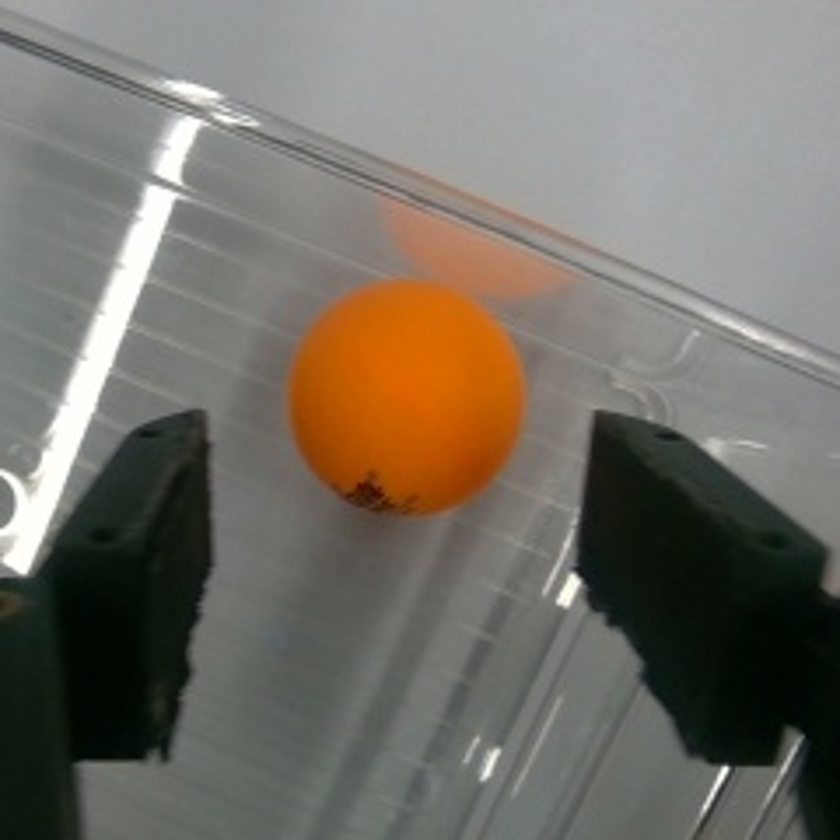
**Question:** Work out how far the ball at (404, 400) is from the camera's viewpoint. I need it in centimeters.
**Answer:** 11.7 cm.

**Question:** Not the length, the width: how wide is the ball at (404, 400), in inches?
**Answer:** 1.6 in.

